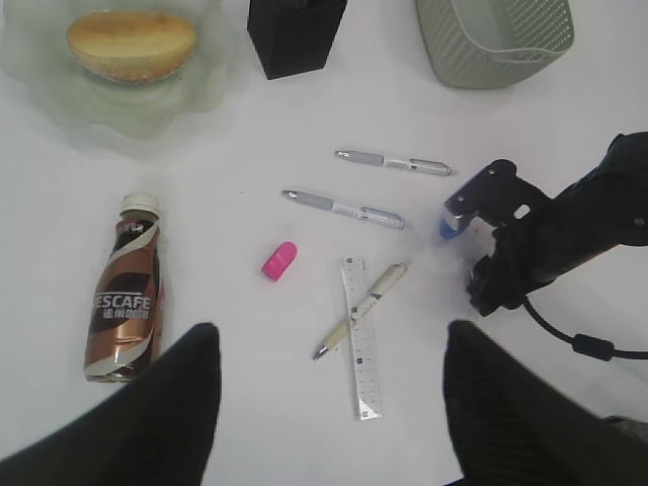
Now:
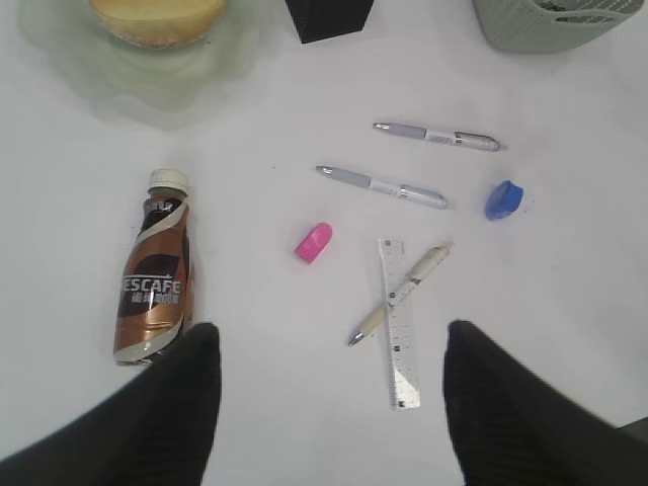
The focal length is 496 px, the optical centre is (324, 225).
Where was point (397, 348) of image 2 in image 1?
[360, 361]
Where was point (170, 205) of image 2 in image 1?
[142, 226]
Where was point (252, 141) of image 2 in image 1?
[221, 167]
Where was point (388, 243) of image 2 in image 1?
[349, 261]
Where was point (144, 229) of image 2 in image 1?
[116, 249]
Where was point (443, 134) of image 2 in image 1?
[400, 160]
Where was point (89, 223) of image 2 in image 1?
[63, 245]
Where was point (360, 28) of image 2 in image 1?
[322, 66]
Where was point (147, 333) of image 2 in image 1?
[117, 348]
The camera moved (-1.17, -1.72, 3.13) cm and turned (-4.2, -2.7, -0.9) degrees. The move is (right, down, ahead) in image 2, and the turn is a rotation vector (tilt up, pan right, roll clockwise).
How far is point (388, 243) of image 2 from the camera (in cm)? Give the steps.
Match in image 1: (349, 261)
Lens distortion: small
With the camera's turn undone = (349, 261) rotated by (4.2, 2.7, 0.9) degrees = (372, 225)
Disparity in y = 225 - 243 = -18 px
Pixels from centre = 225 - 225 = 0 px
Depth = (focal length * move down - pixels from centre * move ahead) / disparity = (496 * (-1.72) - 0 * 3.13) / (-18) = (-853.12 - 0) / (-18) = -853.12 / (-18) = 47.4 cm
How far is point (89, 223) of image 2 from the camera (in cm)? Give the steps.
Match in image 1: (63, 245)
Lens distortion: small
With the camera's turn undone = (63, 245) rotated by (4.2, 2.7, 0.9) degrees = (92, 205)
Disparity in y = 205 - 223 = -18 px
Pixels from centre = 205 - 225 = -20 px
Depth = (focal length * move down - pixels from centre * move ahead) / disparity = (496 * (-1.72) - (-20) * 3.13) / (-18) = (-853.12 - (-62.6)) / (-18) = -790.52 / (-18) = 43.9 cm
